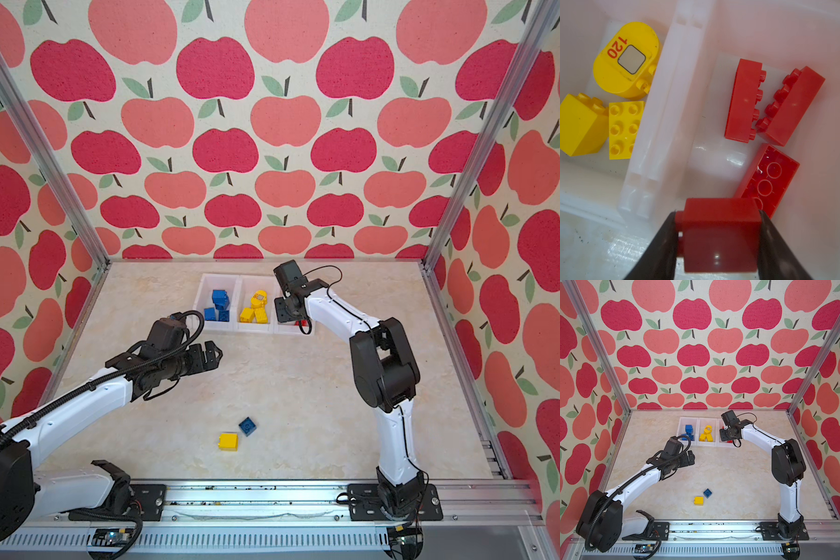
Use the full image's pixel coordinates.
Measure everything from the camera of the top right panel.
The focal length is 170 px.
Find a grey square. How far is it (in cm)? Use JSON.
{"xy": [626, 61], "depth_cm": 14.2}
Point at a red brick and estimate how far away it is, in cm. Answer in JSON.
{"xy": [721, 237], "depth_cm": 8.1}
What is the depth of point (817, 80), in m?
0.14
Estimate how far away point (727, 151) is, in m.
0.17
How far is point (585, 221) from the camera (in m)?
0.17
